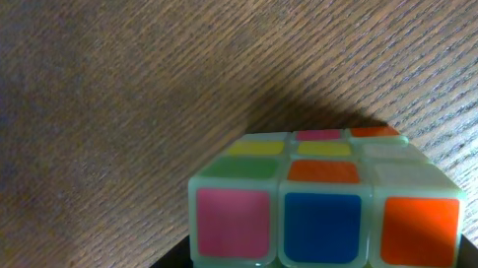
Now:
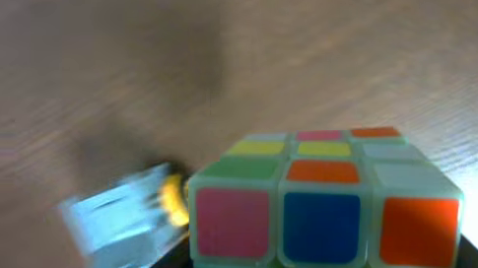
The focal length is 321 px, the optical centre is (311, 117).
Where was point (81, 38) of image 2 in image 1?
out of view
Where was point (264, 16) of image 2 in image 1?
out of view
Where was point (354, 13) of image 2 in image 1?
out of view
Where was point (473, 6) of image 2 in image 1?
out of view
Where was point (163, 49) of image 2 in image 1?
out of view
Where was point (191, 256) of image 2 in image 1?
on the gripper
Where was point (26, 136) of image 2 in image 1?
out of view
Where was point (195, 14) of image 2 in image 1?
out of view
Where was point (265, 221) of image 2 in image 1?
moved
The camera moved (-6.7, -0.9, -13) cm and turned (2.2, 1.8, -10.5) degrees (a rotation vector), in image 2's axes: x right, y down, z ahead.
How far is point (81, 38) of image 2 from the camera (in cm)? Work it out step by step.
Same point in image 1: out of view, so can't triangulate
Depth by eye ≈ 24.4 cm
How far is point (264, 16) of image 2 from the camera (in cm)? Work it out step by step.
Same point in image 1: out of view, so can't triangulate
Depth by eye ≈ 24.0 cm
